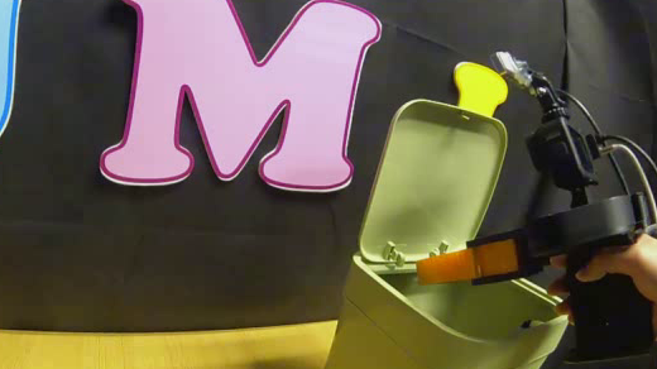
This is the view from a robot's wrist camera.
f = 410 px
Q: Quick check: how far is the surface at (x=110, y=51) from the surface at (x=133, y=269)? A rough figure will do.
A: Roughly 34 centimetres in a straight line.
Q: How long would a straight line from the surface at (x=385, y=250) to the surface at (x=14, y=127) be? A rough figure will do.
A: ~45 centimetres
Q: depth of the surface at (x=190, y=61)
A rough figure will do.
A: I'd say 44 centimetres.
